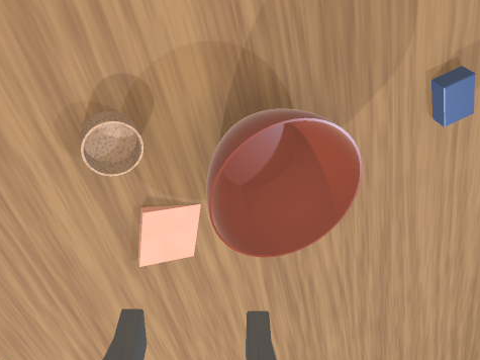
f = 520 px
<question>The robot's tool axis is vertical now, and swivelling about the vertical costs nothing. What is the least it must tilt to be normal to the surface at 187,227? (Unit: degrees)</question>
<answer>9 degrees.</answer>
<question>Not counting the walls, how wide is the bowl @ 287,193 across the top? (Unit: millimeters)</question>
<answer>128 millimeters.</answer>
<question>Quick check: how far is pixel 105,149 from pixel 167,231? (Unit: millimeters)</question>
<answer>104 millimeters.</answer>
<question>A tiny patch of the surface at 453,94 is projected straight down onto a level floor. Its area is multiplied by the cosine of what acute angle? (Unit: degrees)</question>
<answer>0 degrees.</answer>
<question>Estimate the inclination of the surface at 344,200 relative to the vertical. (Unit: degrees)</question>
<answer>8 degrees.</answer>
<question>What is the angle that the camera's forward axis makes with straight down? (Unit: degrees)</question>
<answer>38 degrees.</answer>
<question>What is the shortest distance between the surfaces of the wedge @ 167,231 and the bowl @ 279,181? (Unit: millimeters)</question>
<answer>30 millimeters.</answer>
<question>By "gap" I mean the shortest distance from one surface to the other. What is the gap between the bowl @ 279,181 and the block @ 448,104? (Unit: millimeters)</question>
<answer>118 millimeters.</answer>
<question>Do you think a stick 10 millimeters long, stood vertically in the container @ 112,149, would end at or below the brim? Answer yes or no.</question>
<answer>Yes.</answer>
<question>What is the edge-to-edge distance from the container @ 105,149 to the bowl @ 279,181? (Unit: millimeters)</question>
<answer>54 millimeters.</answer>
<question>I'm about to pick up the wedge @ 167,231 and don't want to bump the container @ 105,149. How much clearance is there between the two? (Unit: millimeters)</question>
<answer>52 millimeters.</answer>
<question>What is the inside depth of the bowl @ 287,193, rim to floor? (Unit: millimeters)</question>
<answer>69 millimeters.</answer>
